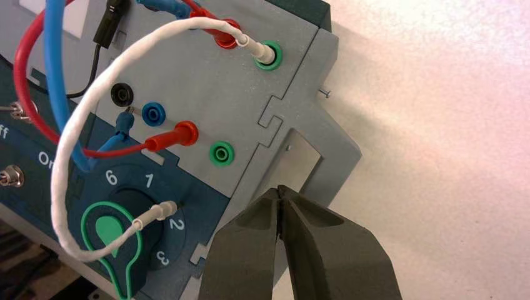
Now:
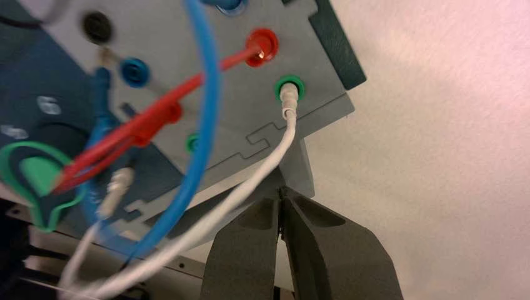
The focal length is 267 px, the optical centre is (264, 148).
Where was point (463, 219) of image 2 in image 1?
out of view
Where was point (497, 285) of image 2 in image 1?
out of view
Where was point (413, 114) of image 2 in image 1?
out of view
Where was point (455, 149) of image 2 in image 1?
out of view
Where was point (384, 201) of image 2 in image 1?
out of view
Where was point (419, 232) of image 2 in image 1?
out of view
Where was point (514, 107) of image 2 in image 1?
out of view
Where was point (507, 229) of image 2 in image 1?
out of view
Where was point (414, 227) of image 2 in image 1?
out of view
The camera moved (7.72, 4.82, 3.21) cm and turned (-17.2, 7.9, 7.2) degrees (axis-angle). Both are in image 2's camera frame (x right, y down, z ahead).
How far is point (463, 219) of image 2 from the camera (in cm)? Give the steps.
Same point in image 1: out of view, so can't triangulate
Depth by eye ≈ 26.2 cm
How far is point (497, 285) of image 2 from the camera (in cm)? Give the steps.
Same point in image 1: out of view, so can't triangulate
Depth by eye ≈ 31.0 cm
